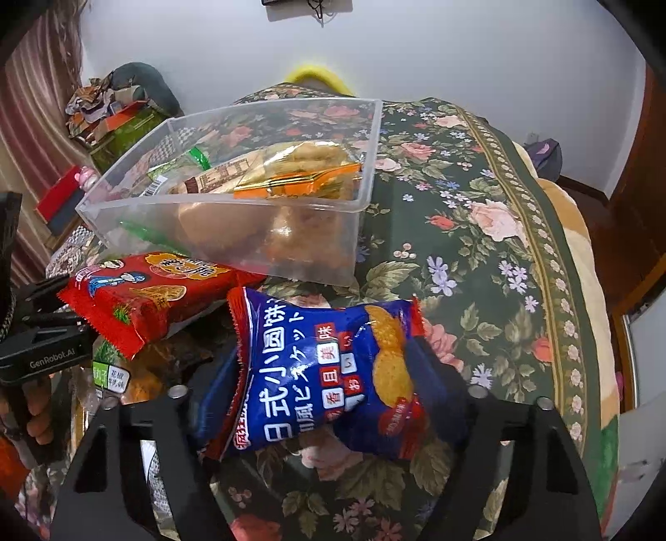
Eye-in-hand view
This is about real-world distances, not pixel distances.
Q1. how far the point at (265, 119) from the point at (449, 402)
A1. 0.268 meters

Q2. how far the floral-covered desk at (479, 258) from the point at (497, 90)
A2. 1.398 meters

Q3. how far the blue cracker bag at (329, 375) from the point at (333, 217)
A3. 0.066 meters

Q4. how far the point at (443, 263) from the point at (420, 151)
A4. 0.204 meters

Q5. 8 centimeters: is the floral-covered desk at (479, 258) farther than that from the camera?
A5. yep

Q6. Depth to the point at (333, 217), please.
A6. 0.112 meters

